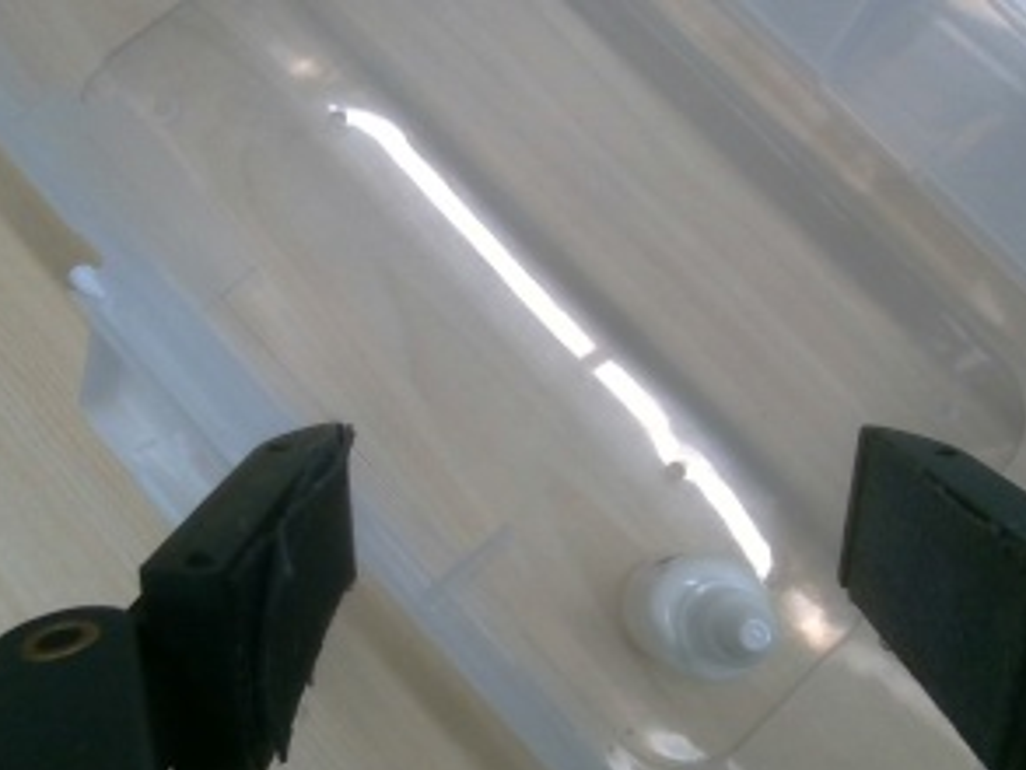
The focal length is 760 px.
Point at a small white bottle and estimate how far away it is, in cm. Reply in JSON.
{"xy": [695, 603], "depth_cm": 16.9}
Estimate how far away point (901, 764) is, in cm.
23.1
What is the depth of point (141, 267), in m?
0.144
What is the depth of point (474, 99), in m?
0.259
